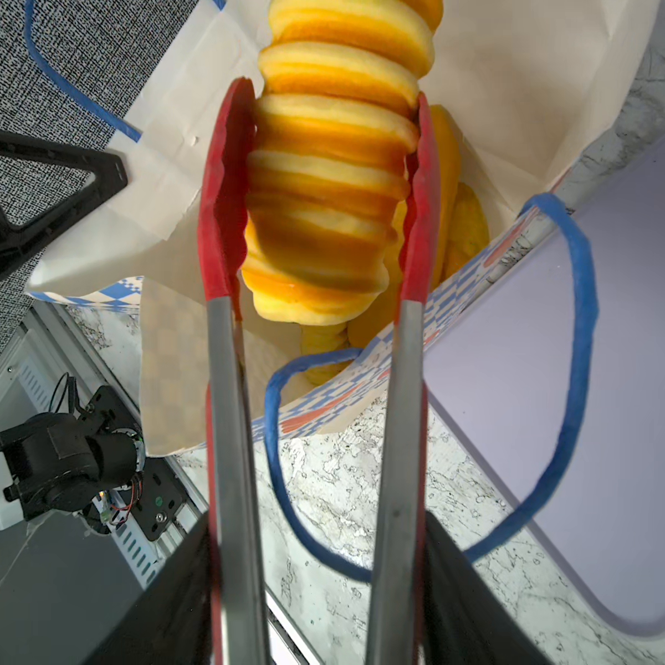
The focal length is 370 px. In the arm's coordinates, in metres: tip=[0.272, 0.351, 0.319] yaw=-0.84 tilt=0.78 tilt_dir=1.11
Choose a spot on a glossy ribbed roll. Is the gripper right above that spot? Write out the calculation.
Glossy ribbed roll: pixel (332, 190)
Going straight down, the gripper lands at: (315, 532)
Gap right in the picture ≈ 0.005 m
Gap up in the picture ≈ 0.090 m
Picture right, in the arm's axes = (cos(yaw), sin(yaw)) = (cos(-0.84), sin(-0.84)) = (0.667, -0.745)
Picture up, in the arm's axes = (-sin(yaw), cos(yaw)) = (0.745, 0.667)
Move = gap right × picture right + gap up × picture up = 0.005 × (0.667, -0.745) + 0.090 × (0.745, 0.667) = (0.070, 0.056) m
Goal = tip + move = (0.272, 0.351) + (0.070, 0.056) = (0.342, 0.407) m
Length of the move = √(0.070² + 0.056²) = 0.090 m
Lined up (within 0.02 m)? 0.090 ≥ 0.02, so no
